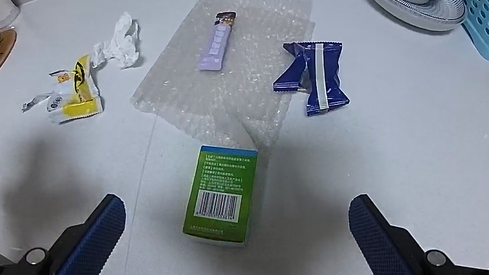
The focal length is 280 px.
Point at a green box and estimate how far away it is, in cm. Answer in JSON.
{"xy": [222, 196], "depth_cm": 20.4}
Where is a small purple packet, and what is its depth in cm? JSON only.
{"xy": [218, 42], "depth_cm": 33.7}
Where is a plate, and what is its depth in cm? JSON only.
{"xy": [427, 19], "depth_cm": 30.6}
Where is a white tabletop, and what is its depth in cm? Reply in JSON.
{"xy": [436, 171], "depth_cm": 24.0}
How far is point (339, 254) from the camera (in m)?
0.215
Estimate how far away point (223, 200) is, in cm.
20.2
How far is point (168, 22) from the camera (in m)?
0.392
